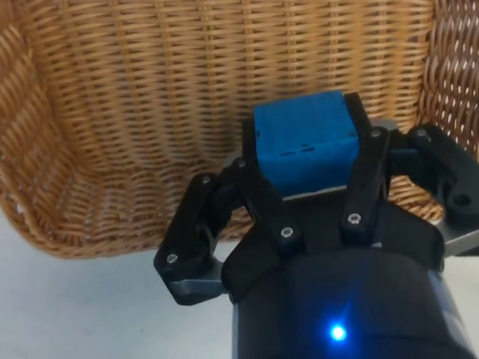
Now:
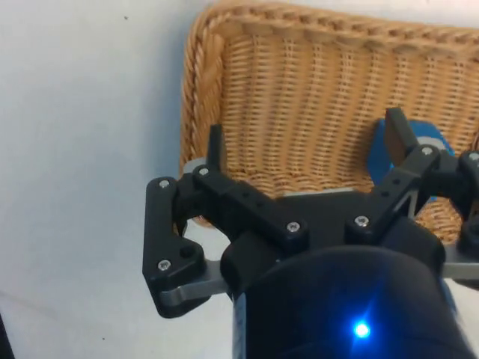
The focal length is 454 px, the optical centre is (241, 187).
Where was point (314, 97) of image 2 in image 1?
[173, 56]
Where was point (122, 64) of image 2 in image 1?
out of view
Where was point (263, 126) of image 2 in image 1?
[120, 110]
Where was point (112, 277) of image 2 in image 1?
[28, 312]
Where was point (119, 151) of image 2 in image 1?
out of view
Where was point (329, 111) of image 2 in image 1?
[201, 71]
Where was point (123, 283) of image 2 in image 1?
[44, 316]
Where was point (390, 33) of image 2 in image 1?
out of view
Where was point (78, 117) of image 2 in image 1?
out of view
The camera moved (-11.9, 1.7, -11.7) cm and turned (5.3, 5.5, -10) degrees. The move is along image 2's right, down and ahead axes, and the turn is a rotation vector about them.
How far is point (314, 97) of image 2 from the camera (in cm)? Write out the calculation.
Match in image 1: (173, 56)
Lens distortion: small
With the camera's turn undone = (173, 56) rotated by (-5.3, -5.5, 10) degrees = (150, 85)
Disparity in x = 150 - 314 = -164 px
Pixels from centre = 150 - 241 = -91 px
Depth = (focal length * move right - pixels from centre * move ahead) / disparity = (454 * (-11.9) - (-91) * (-11.7)) / (-164) = (-5402.6 - 1064.7) / (-164) = -6467.3 / (-164) = 39.4 cm
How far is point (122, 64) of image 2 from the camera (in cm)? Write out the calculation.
Match in image 1: out of view, so can't triangulate
Depth by eye: about 38.4 cm
